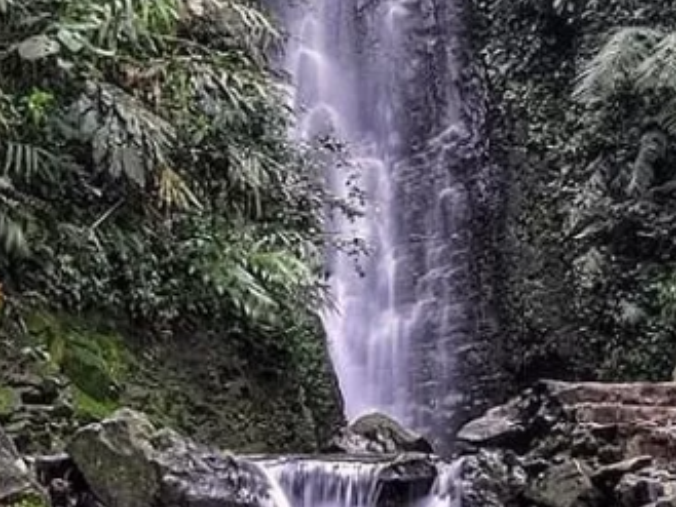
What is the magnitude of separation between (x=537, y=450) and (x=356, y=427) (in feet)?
13.1

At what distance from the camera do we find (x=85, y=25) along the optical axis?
9708mm

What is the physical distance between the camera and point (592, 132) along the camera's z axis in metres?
14.9

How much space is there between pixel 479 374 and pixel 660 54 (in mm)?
4103

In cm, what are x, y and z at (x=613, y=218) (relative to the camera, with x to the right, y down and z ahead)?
(283, -36, 1433)

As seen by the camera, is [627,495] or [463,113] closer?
[627,495]

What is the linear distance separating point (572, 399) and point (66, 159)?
13.0ft

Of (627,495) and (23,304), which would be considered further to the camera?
(23,304)

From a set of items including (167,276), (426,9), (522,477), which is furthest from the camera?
(426,9)

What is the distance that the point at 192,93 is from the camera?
10.6 m

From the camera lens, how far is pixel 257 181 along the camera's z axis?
11.2 meters

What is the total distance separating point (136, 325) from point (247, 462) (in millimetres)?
2257

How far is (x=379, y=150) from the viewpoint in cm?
1730

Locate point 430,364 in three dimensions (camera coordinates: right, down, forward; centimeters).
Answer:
(104, 124, 1564)

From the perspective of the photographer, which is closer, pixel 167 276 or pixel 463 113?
pixel 167 276

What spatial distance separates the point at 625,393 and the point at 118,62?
4.46 meters

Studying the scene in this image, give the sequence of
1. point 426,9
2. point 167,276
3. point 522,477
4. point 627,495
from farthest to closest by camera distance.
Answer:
1. point 426,9
2. point 167,276
3. point 522,477
4. point 627,495

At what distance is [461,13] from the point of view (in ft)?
59.4

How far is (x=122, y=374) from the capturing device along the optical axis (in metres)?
10.5

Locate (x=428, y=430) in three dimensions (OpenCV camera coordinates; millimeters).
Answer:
(985, 1925, 15197)

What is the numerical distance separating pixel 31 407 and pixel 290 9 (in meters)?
10.3

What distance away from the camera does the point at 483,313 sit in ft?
51.8

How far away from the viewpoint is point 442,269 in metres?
16.3
